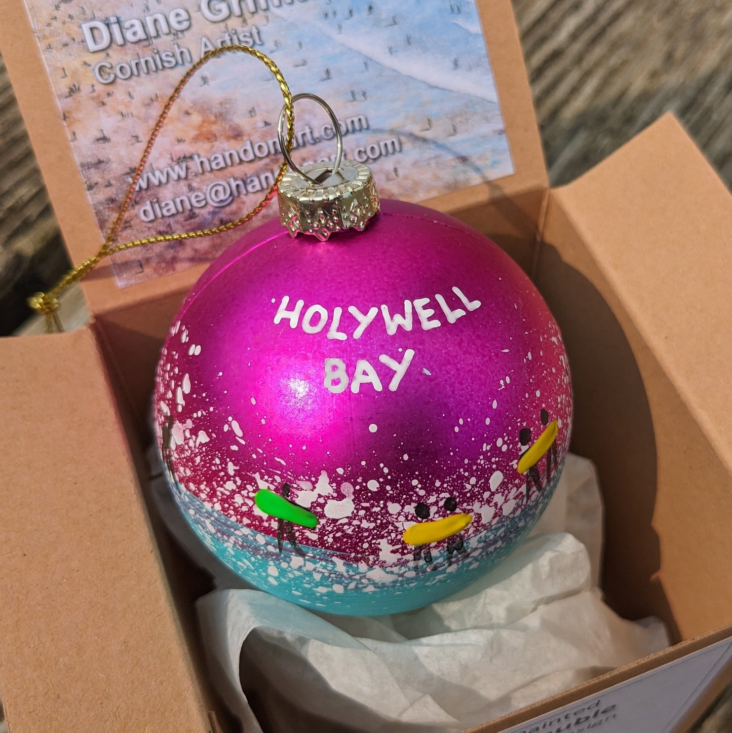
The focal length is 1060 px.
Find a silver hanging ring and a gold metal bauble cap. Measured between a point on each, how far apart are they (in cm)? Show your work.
Silver hanging ring: pixel (334, 126), depth ≈ 20.4 cm
Gold metal bauble cap: pixel (328, 199), depth ≈ 19.5 cm
Gap in the image plane ≈ 1.5 cm
Depth gap = 20.4 - 19.5 = 0.9 cm
Straight-line distance = √(gap in the image plane² + depth gap²) = √(1.5² + 0.9²) = 1.7 cm
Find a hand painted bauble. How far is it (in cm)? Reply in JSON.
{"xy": [362, 409], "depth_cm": 18.8}
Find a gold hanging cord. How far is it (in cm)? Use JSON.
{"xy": [107, 248], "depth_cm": 24.5}
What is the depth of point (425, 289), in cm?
19.6
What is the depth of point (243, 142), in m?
0.251
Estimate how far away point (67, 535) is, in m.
0.211
